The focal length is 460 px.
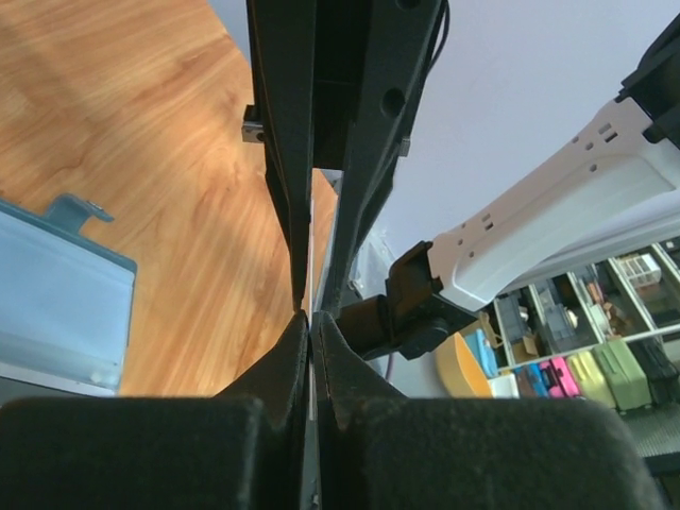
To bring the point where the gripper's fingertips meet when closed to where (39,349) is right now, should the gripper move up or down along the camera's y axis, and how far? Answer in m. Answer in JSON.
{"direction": "down", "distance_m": 0.025}

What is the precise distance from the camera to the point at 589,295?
4.321 meters

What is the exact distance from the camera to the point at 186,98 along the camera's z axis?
42.4 cm

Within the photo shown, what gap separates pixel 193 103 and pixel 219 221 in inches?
4.89

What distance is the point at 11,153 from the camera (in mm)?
245

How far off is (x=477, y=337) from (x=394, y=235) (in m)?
3.732

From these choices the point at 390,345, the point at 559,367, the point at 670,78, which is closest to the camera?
the point at 670,78

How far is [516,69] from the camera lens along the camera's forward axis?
2.052ft

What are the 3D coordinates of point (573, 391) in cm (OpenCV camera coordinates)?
(192.7, 113.3, 386.6)

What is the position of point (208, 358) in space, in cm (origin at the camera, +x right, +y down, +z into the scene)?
(-9.4, 7.4, 32.4)

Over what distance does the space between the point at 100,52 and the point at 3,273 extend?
0.213m

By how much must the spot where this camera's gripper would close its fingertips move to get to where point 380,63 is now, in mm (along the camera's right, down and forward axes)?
(22, -83, 2)

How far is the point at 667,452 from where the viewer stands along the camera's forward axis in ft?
11.330

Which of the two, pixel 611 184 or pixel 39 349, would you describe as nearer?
pixel 39 349

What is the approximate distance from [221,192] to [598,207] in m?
0.306

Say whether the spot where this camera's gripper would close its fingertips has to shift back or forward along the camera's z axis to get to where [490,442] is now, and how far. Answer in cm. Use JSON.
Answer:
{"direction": "back", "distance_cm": 11.6}

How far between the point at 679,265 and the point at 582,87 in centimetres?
468.3

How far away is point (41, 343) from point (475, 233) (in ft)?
1.060

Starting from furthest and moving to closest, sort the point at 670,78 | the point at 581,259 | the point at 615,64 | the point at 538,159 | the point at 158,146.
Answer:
the point at 581,259 > the point at 538,159 > the point at 615,64 > the point at 158,146 > the point at 670,78

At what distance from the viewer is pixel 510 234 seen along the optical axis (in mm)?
370

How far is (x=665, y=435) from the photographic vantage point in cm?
353.5

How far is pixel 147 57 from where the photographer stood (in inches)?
15.46

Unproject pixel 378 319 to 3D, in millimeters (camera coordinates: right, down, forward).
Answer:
(38, 64, 461)

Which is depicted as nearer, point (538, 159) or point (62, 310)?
point (62, 310)

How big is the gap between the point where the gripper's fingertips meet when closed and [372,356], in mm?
342

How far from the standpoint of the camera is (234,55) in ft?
1.810
